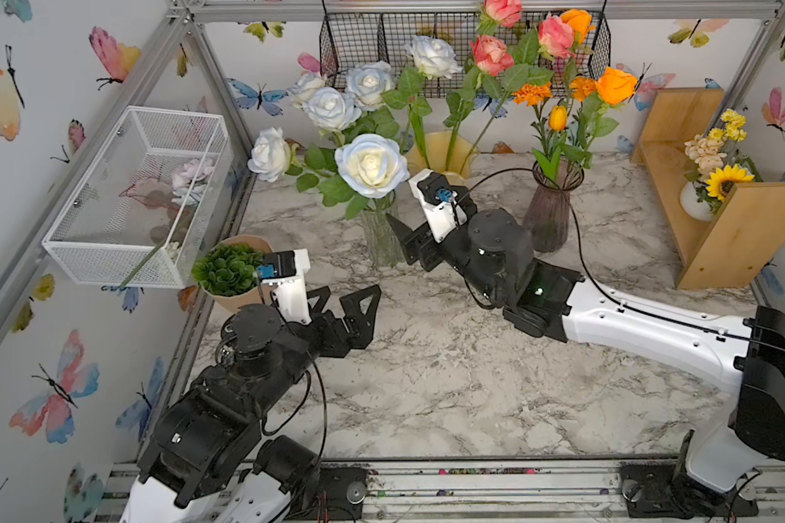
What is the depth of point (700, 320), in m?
0.48
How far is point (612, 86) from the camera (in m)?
0.79
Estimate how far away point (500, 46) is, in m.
0.83
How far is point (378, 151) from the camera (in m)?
0.61
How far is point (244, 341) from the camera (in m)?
0.46
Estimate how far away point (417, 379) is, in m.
0.87
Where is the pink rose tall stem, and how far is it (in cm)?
(502, 3), 81.0 cm
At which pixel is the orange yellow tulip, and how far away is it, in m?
(560, 118), 0.861 m
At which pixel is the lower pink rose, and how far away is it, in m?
(555, 33), 0.781 m
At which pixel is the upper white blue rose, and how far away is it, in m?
(271, 157), 0.718 m
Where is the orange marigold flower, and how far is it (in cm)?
(531, 95), 84.8 cm
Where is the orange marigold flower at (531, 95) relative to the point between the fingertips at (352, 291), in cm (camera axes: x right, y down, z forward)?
28.1, -31.3, 17.0
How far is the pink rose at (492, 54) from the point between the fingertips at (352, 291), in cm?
45.1
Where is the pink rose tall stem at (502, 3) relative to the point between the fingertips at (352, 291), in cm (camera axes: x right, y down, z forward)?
22.6, -46.1, 13.2
